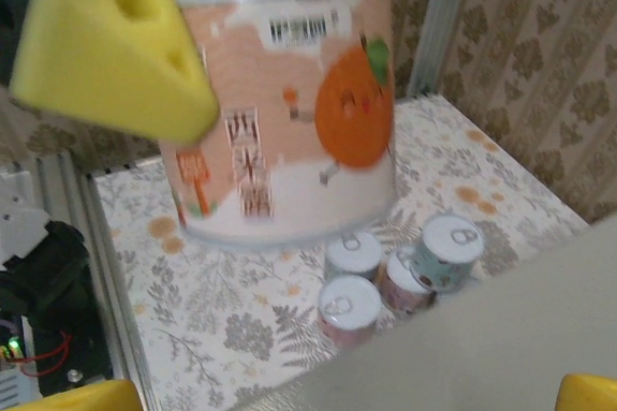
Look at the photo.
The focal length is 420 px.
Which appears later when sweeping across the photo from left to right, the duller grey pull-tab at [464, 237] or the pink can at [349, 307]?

The duller grey pull-tab.

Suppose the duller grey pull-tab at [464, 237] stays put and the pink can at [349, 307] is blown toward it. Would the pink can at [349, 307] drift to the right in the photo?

Yes.

